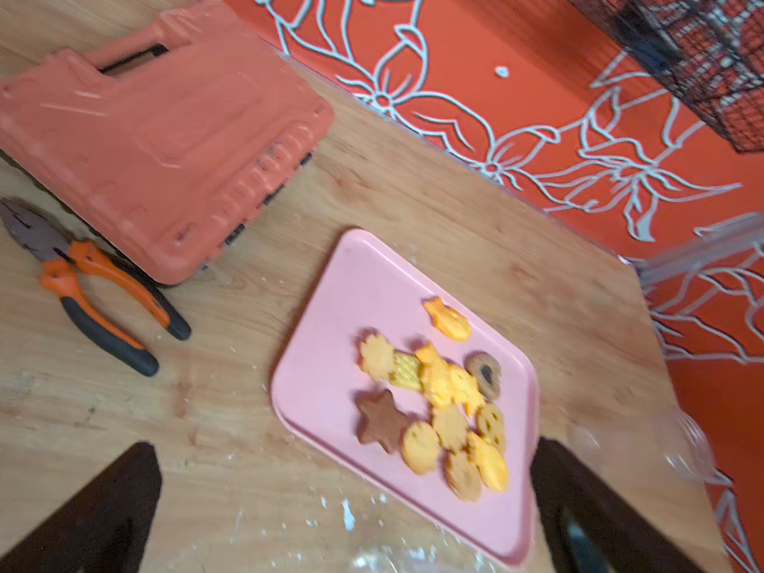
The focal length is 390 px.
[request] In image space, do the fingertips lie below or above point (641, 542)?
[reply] Above
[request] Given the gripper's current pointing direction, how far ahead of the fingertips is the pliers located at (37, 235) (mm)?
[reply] 195 mm
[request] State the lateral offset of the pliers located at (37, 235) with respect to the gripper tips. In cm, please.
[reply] Left: 22.4 cm
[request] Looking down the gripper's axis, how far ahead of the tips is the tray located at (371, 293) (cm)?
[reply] 30.3 cm
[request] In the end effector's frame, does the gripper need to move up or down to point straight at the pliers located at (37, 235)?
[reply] Down
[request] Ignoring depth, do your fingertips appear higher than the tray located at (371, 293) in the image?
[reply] No
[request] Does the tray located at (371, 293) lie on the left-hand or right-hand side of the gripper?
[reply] Right
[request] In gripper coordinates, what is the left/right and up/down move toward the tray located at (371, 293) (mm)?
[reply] Right: 34 mm and down: 156 mm
